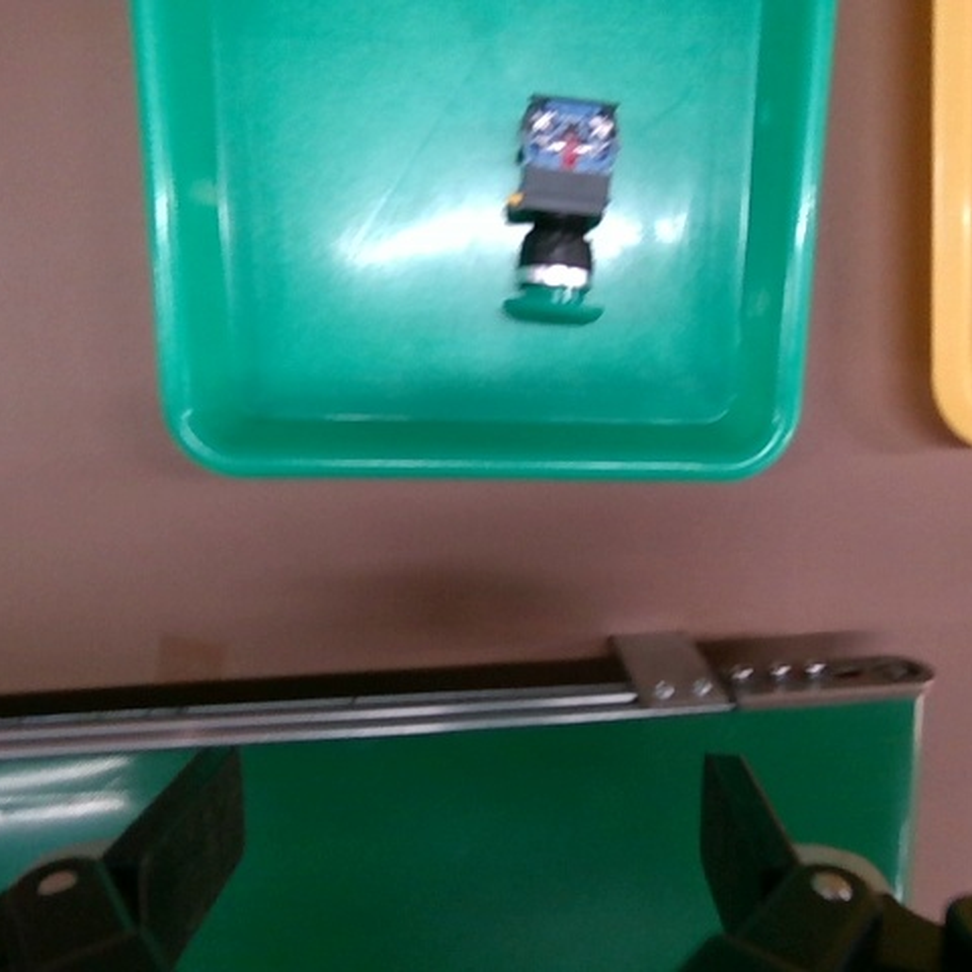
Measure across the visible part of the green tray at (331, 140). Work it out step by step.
Actual size ≈ 25.1 cm
Edge pixels: (152, 238), (813, 238)
Apparent size = 813 - 152 = 661 px
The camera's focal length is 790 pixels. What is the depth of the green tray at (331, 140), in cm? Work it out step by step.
Depth = focal length · actual size / apparent size = 790 · 25.1 / 661 = 30.0 cm
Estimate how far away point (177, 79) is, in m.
0.285
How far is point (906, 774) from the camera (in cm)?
30.5
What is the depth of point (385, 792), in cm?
29.2
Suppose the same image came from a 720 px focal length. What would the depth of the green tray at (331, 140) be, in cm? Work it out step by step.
Depth = focal length · actual size / apparent size = 720 · 25.1 / 661 = 27.3 cm
